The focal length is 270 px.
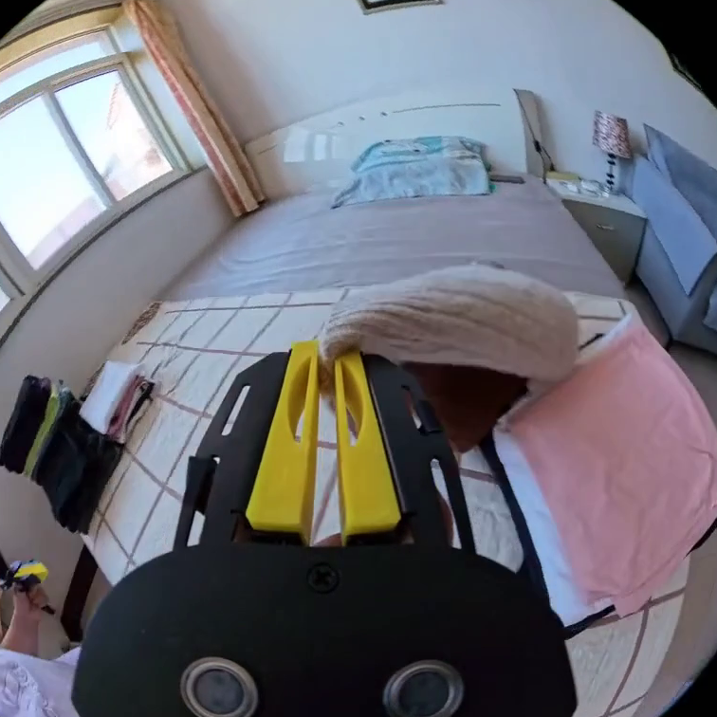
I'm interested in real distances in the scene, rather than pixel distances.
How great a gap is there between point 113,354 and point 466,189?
198.2cm

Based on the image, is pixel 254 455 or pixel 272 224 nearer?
pixel 254 455

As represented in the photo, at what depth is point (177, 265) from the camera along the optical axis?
1.439 m

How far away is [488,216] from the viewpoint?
937 mm

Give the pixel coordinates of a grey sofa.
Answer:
(709, 247)

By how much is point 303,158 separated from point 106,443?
2.131m

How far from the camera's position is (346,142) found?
154.3 centimetres

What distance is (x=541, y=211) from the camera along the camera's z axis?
2.974 ft

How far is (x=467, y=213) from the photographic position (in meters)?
0.993

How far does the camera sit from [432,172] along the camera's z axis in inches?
46.61

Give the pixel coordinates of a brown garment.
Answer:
[463, 399]

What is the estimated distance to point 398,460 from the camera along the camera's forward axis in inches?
2.85

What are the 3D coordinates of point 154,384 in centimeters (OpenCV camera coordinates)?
(-66.1, 7.3, 70.5)

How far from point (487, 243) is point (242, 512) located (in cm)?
98.0

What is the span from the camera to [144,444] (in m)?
0.573

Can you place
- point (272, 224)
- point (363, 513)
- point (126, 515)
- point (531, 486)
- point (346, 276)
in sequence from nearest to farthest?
point (363, 513)
point (531, 486)
point (126, 515)
point (346, 276)
point (272, 224)

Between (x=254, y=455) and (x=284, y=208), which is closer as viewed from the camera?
(x=254, y=455)

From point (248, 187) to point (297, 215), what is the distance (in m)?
0.775

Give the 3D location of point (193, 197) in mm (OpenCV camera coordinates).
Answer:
(-1129, -1178, 1491)

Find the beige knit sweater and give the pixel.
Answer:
(452, 319)
